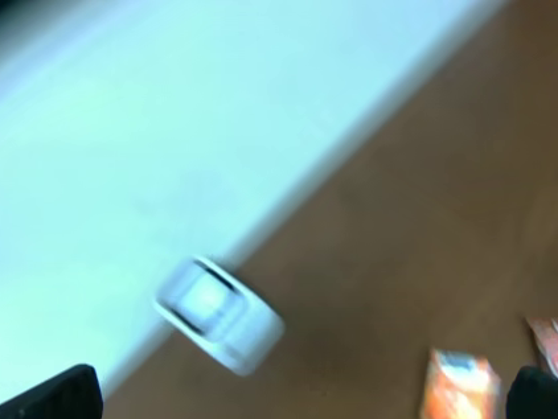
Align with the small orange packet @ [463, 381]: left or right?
right
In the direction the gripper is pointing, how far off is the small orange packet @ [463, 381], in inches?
10.4 in
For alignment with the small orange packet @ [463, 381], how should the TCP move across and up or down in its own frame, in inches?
right 6.7 in; down 10.1 in
